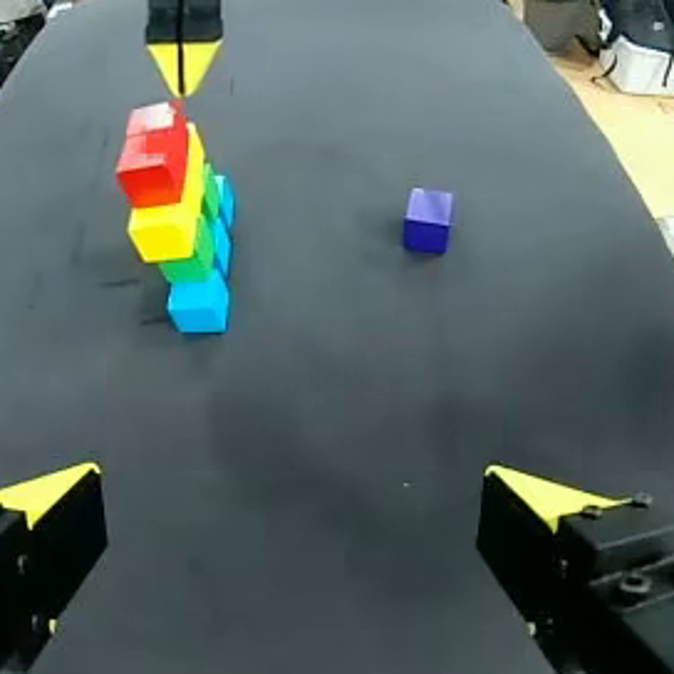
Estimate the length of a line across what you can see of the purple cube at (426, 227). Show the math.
Real size ≈ 4.2 cm
Endpoints: (424, 252), (431, 191)
Size in pixels = √((431 − 424)² + (252 − 191)²) = 61 px
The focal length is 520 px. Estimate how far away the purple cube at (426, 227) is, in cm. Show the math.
Distance = focal length × real size / size in pixels = 520 × 4.2 / 61 = 35.8 cm
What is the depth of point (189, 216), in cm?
29.6
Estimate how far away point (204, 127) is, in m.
0.473
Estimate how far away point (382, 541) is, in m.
0.249
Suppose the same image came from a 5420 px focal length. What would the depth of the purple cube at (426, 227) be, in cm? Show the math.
Distance = focal length × real size / size in pixels = 5420 × 4.2 / 61 = 373.2 cm
